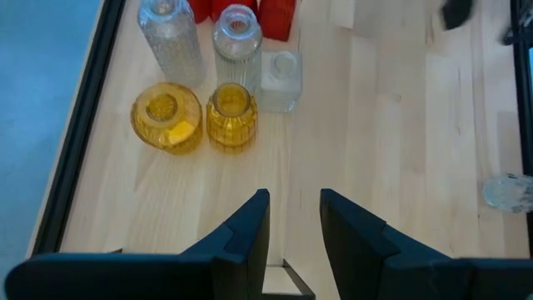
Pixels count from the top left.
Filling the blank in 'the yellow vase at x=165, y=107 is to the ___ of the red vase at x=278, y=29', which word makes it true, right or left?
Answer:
left
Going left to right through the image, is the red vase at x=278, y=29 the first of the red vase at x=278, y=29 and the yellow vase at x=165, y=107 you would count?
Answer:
no
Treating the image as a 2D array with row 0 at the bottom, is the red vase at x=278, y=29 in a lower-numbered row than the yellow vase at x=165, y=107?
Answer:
no
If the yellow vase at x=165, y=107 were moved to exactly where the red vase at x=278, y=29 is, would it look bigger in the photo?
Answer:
no
